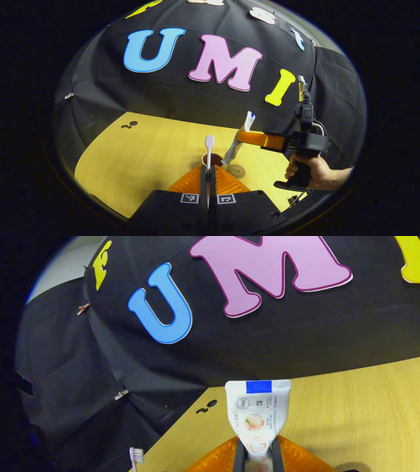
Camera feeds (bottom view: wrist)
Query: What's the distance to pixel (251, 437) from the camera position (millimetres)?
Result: 112 millimetres
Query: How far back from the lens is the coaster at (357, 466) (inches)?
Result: 4.9 inches
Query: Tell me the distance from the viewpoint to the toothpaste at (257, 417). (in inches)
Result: 4.4 inches
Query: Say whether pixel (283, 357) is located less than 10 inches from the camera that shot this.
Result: no
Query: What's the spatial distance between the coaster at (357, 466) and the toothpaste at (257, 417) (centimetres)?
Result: 26.0 centimetres
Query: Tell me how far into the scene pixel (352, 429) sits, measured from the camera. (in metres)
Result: 0.205 metres
